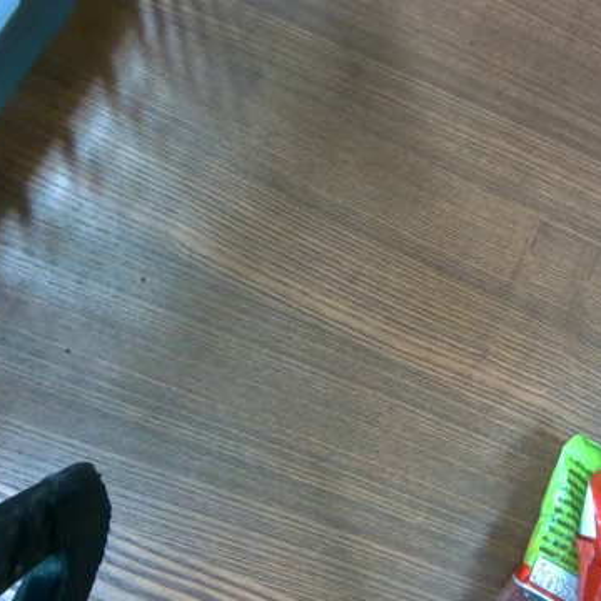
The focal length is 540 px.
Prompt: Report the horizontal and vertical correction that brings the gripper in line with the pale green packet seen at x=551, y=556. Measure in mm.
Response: 79 millimeters to the right; 143 millimeters down

